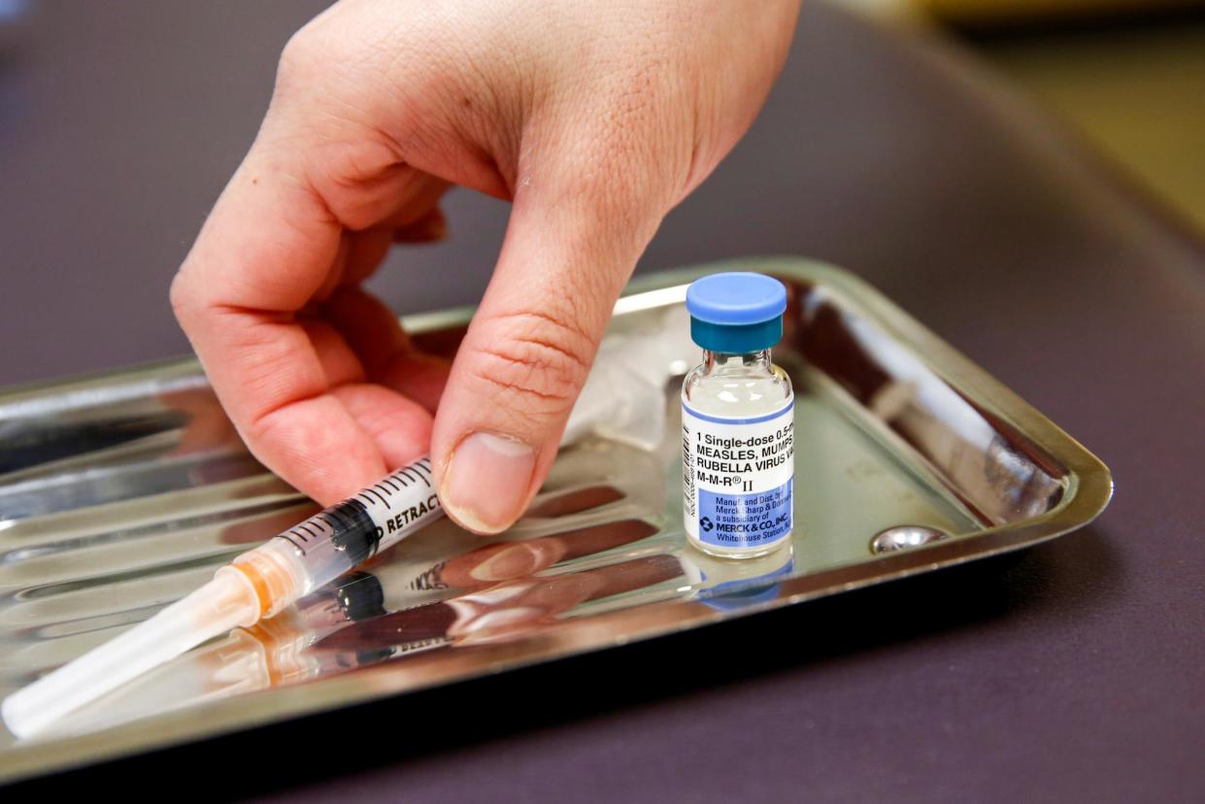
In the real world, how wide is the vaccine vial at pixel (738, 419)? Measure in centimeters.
1.6 centimeters
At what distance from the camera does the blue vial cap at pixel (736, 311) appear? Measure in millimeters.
255 millimeters
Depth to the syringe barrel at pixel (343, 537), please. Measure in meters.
0.274 meters
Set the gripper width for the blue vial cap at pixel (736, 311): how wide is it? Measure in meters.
0.014 meters
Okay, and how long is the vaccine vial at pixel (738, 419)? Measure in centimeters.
4.1 centimeters
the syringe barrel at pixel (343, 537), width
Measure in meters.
0.009 meters
